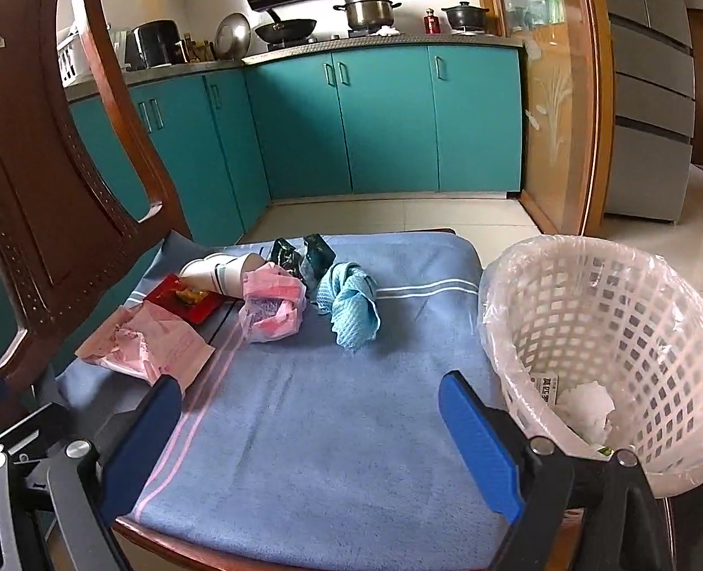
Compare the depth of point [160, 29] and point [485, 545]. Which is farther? point [160, 29]
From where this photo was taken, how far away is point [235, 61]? about 4.0 feet
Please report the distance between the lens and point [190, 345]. about 1.0 feet
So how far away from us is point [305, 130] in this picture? about 4.8 feet
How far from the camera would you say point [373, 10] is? about 4.1 feet
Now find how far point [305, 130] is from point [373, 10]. about 2.4 feet
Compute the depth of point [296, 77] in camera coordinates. about 4.3 feet
